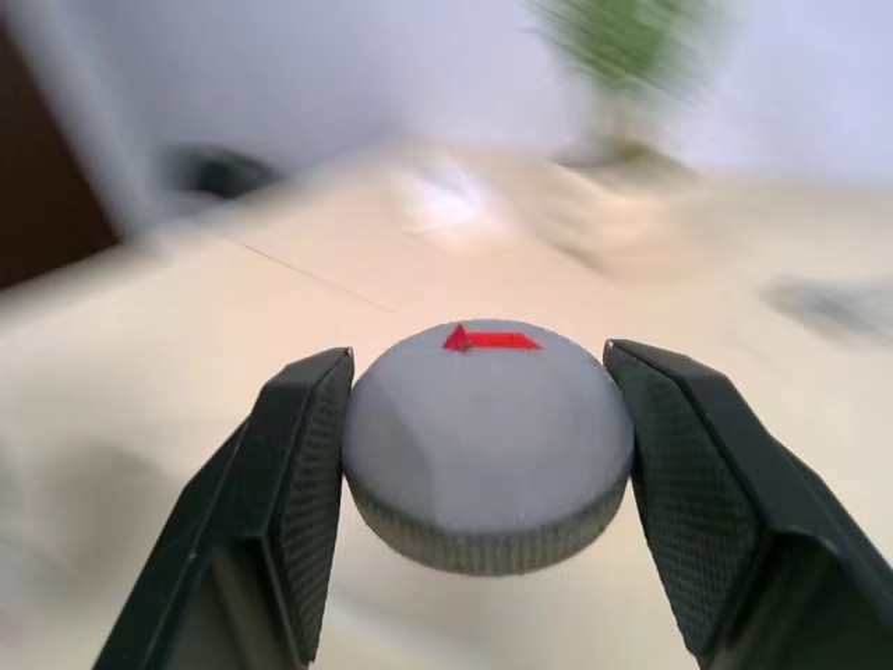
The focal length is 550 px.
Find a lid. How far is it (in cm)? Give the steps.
Pixel: (486, 440)
Endpoints: (343, 448), (632, 448)
Span in the image = 632 - 343 = 289 px
Real span ≈ 4.4 cm
Depth = focal length · real span / span in the image = 550 · 4.4 / 289 = 8.4 cm
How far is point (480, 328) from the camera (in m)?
0.103
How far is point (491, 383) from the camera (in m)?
0.089
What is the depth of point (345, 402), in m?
0.090
